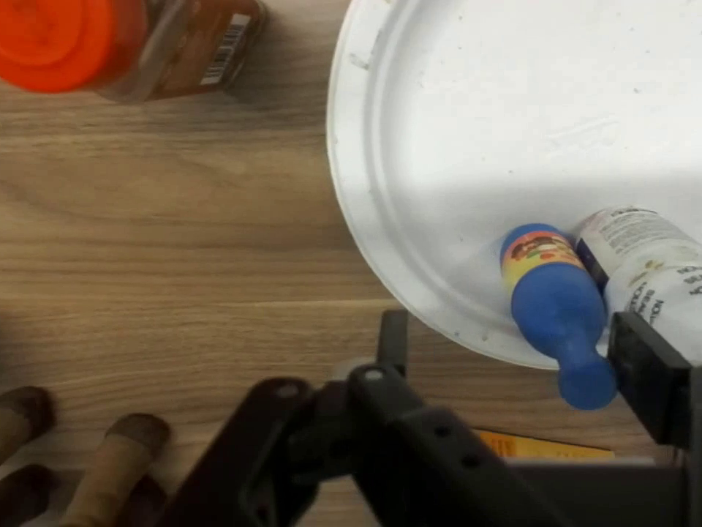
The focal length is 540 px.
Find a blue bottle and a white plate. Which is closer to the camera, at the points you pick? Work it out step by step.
Blue bottle: at (558, 306), depth ≈ 18.2 cm
White plate: at (538, 110), depth ≈ 23.1 cm
Compare the depths: 18.2 < 23.1
Closer: blue bottle
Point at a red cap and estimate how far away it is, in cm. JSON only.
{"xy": [57, 45], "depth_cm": 13.1}
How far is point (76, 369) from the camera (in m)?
0.30
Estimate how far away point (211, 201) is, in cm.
25.7
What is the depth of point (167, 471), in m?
0.32
